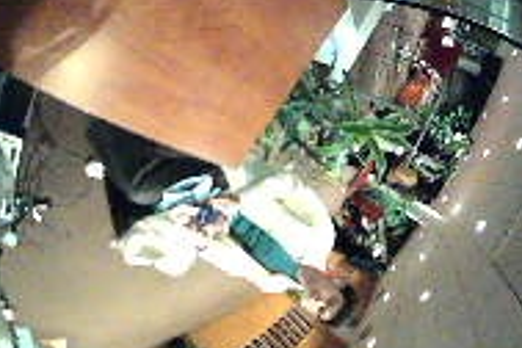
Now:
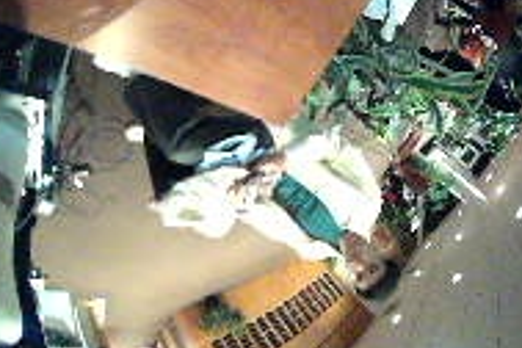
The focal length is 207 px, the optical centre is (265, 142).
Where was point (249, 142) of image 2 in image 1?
[205, 183]
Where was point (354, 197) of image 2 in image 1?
[307, 233]
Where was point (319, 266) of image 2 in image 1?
[284, 300]
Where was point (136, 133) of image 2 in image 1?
[95, 169]
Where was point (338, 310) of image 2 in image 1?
[310, 343]
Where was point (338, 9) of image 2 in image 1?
[284, 66]
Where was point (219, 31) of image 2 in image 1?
[179, 90]
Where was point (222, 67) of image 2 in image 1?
[178, 119]
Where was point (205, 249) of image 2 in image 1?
[168, 288]
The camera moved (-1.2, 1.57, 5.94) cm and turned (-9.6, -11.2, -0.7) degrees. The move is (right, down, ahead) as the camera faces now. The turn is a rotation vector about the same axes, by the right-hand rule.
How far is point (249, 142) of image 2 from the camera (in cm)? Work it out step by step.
Match in image 1: (205, 183)
Lens distortion: small
With the camera's turn undone = (205, 183) rotated by (9.6, 11.2, 0.7) degrees = (248, 146)
Parallax in y = 146 − 142 = 4 px, too small to triangulate
Estimated depth ≈ 68.2 cm
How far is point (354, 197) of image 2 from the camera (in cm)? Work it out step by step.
Match in image 1: (307, 233)
Lens distortion: too large to triangulate
Estimated depth ≈ 76.0 cm
